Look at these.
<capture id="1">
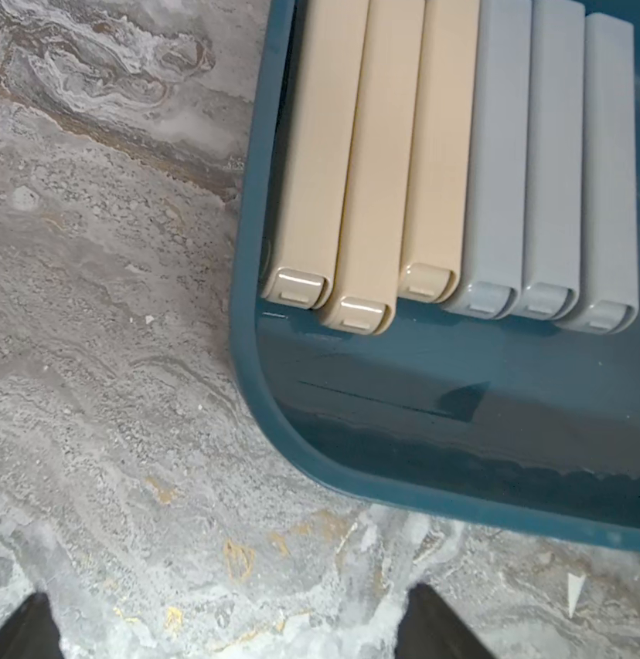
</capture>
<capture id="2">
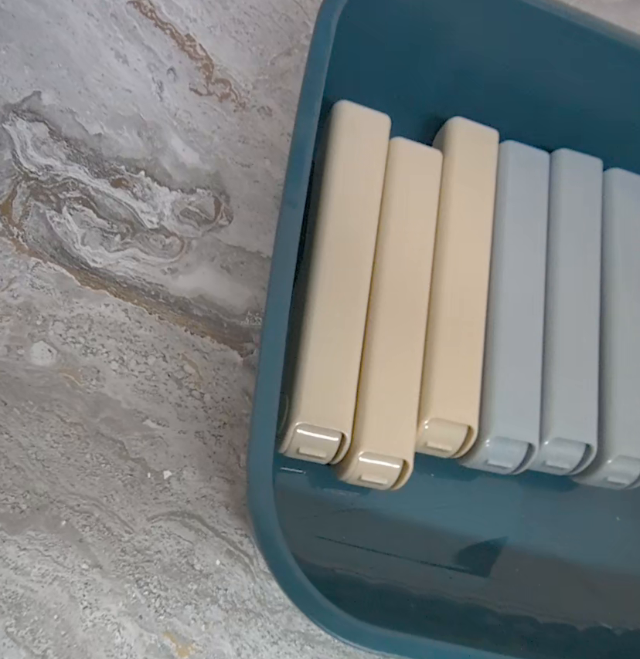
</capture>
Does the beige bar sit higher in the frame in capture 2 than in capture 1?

No

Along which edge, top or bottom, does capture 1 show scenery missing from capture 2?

Bottom

